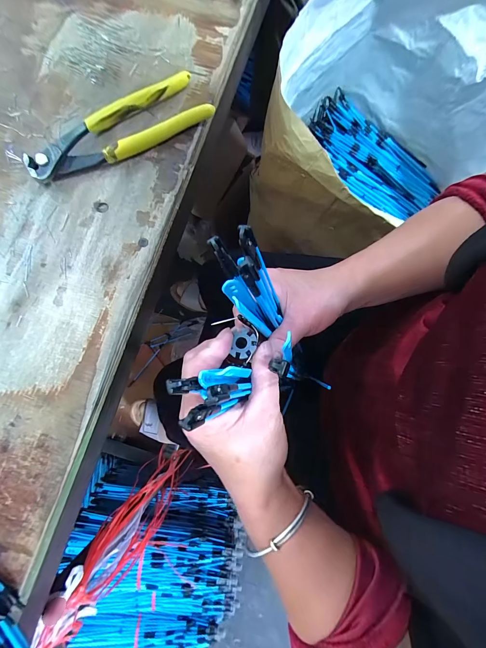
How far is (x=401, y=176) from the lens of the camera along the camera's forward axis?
0.61 meters

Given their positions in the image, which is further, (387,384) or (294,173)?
(294,173)

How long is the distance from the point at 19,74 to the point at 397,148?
635mm

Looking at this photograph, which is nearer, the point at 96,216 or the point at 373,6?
the point at 96,216

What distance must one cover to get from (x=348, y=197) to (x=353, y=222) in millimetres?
116

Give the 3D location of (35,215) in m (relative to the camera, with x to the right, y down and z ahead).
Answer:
(-0.179, -0.094, 0.256)

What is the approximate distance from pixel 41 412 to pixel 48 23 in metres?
0.38

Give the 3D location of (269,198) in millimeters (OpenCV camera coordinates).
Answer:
(45, -212, 500)

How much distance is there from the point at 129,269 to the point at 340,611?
28.2 centimetres

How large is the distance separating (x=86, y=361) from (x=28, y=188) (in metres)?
0.17

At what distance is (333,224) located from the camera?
48.6 cm

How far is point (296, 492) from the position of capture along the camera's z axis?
214 mm

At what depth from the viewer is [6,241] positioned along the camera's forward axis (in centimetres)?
25.1

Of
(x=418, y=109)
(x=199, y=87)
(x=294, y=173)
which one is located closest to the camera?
(x=199, y=87)

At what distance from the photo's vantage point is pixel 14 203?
0.849 feet

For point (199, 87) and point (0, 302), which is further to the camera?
point (199, 87)

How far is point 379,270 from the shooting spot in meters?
0.26

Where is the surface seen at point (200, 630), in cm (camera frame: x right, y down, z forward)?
(-8.5, 62.2, 59.9)

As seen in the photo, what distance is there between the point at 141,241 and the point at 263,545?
0.803 feet

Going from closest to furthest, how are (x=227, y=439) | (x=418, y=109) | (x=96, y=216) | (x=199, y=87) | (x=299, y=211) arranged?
(x=227, y=439)
(x=96, y=216)
(x=199, y=87)
(x=299, y=211)
(x=418, y=109)

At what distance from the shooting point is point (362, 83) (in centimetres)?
57.1

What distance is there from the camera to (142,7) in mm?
306

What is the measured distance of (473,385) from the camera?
0.16 meters
